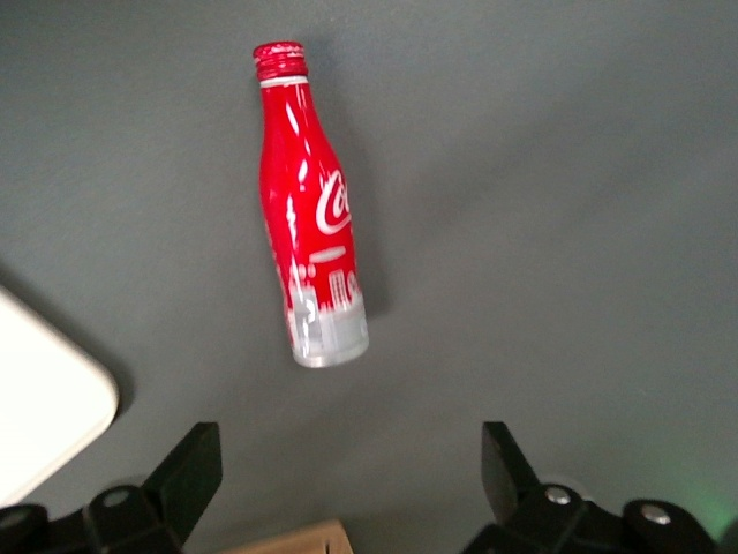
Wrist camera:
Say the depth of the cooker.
Not in the image
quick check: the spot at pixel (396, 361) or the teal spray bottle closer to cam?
Not visible
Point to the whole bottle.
(310, 214)
